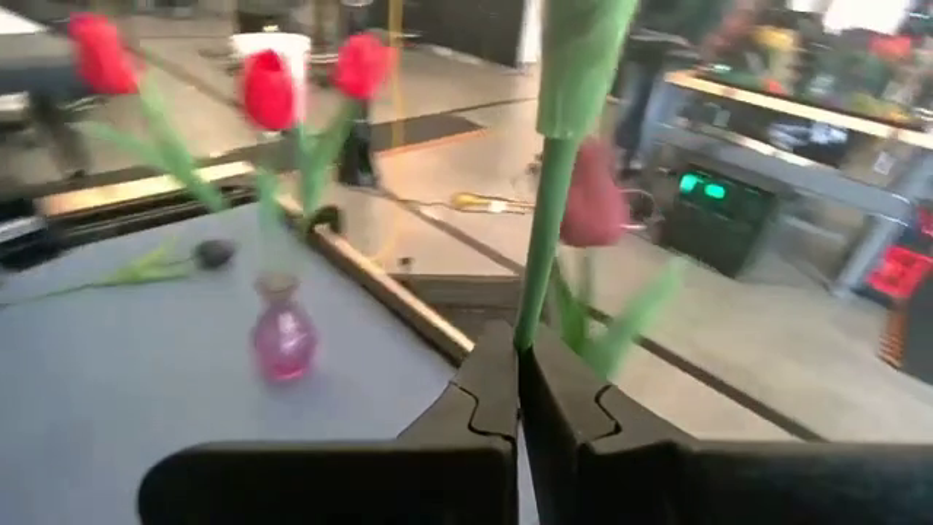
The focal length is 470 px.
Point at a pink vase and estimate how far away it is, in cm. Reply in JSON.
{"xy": [283, 333], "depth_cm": 45.5}
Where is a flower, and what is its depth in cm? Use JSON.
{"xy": [270, 95], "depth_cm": 28.0}
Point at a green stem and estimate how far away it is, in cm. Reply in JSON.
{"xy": [548, 190], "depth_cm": 8.2}
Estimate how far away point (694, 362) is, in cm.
189.8
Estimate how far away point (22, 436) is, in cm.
39.4
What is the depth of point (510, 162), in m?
3.414
